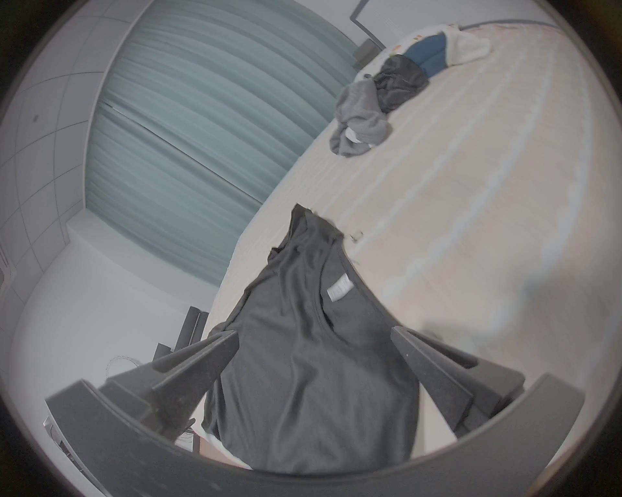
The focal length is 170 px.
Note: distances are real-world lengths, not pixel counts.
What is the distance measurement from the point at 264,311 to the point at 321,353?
0.19m

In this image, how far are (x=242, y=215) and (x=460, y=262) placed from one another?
1.85 meters

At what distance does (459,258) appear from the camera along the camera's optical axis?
0.10 meters

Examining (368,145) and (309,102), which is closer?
(368,145)

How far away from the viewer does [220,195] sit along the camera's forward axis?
60.52 inches

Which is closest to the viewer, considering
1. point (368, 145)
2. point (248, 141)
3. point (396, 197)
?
point (396, 197)

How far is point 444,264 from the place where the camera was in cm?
11.2

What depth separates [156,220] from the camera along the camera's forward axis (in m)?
1.60

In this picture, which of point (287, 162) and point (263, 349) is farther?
point (287, 162)

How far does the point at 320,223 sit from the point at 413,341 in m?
0.22

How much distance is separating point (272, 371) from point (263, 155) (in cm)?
157.3

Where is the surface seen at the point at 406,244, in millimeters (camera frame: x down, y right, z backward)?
(-5, 95, -151)

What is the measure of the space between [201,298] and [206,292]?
132 mm

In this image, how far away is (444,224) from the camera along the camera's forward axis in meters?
0.13

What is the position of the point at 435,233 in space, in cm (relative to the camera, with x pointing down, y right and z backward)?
(-1.5, 11.4, -13.0)

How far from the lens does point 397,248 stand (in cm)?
15.8

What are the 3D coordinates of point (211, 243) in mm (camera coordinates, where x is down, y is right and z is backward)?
(-66, -1228, -1891)

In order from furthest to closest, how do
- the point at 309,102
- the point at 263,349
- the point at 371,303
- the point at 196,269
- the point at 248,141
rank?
the point at 196,269 > the point at 248,141 > the point at 309,102 > the point at 263,349 > the point at 371,303

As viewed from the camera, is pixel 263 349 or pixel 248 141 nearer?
pixel 263 349

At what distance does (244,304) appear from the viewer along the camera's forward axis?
0.44 metres

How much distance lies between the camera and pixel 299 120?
3.896 feet

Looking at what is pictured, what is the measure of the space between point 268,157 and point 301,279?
57.17 inches

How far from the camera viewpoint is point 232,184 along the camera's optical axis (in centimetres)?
148.0
